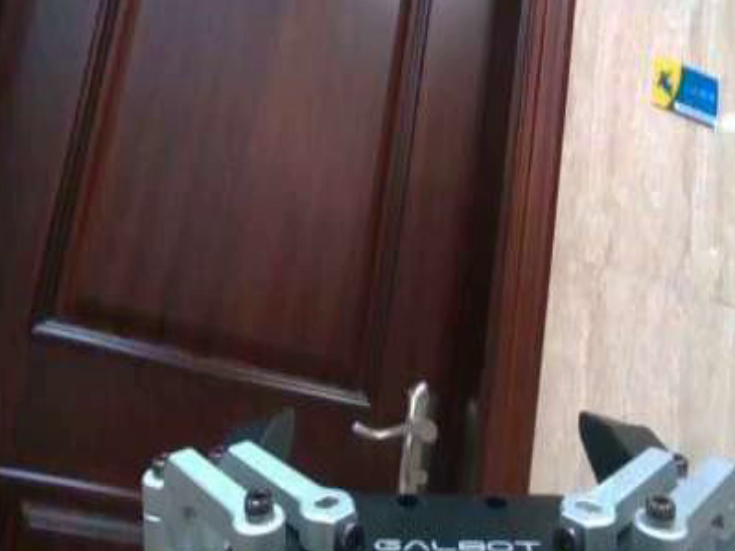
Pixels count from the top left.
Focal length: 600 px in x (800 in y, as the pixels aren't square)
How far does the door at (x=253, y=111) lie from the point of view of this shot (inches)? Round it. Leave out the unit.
34
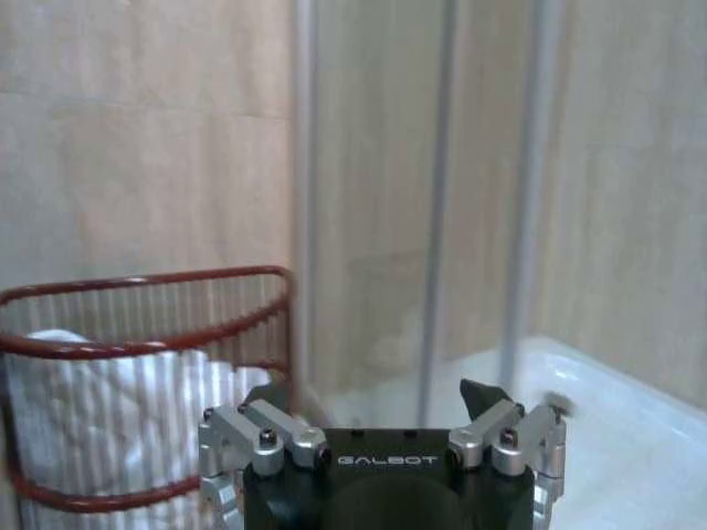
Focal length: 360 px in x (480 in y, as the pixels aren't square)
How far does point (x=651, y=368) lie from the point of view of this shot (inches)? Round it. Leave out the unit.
35
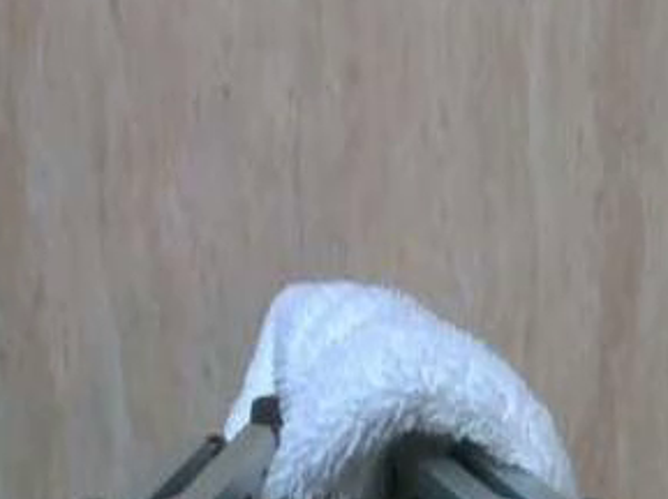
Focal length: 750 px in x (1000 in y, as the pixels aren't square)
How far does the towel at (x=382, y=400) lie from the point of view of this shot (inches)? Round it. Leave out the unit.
6
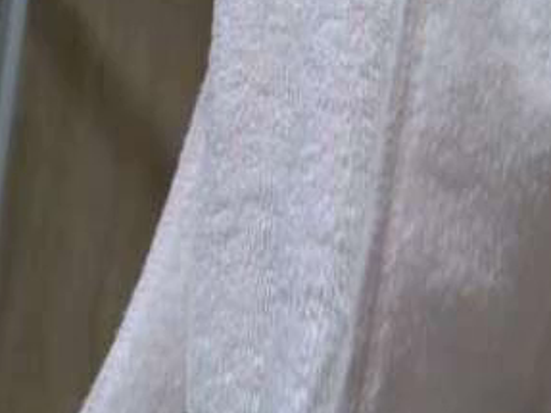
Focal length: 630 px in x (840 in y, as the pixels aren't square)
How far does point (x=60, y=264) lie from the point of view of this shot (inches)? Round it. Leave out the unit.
35
